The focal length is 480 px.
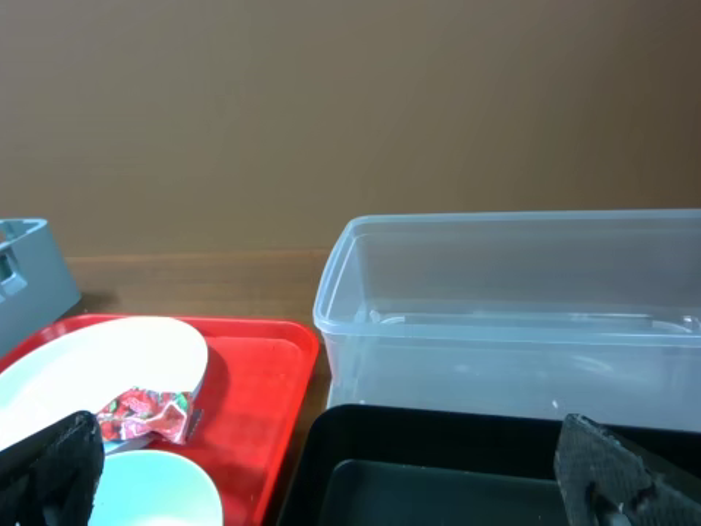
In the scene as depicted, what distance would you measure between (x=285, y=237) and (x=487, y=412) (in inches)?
16.04

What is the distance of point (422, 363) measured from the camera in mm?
279

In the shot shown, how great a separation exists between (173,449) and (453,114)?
0.452 m

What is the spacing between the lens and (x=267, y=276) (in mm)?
574

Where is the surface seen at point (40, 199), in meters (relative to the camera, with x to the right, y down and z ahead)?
(-0.443, -0.091, 0.652)

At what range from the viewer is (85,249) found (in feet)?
2.235

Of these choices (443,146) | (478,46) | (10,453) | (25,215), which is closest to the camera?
(10,453)

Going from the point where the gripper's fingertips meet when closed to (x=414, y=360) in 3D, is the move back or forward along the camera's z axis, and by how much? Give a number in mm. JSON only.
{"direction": "forward", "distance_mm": 184}

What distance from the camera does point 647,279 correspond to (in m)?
0.412

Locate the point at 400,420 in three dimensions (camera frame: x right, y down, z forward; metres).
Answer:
(0.032, 0.100, 0.302)

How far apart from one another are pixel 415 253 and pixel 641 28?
345mm

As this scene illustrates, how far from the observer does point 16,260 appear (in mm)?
467

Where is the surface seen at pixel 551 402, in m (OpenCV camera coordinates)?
(0.117, 0.082, 0.282)

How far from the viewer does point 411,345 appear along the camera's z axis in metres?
0.274

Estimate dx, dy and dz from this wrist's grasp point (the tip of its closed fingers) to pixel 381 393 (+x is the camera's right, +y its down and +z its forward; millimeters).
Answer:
(25, 49, 210)

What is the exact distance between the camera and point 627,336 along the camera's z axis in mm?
251

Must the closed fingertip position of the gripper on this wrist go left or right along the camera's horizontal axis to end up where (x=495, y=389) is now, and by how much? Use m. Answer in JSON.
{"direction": "right", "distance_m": 0.089}

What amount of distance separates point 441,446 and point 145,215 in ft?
1.709

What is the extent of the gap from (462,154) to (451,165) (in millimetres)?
18

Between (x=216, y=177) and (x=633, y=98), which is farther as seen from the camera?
(x=216, y=177)

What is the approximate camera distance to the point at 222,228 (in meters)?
0.647

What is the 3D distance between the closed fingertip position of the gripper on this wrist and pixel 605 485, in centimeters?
4.9

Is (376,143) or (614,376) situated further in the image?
(376,143)

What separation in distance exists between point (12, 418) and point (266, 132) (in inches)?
15.63

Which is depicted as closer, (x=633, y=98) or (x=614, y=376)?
(x=614, y=376)

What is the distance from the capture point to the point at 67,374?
1.352 feet

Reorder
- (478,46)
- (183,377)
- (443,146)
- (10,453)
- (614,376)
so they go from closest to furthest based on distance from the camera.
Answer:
1. (10,453)
2. (614,376)
3. (183,377)
4. (478,46)
5. (443,146)
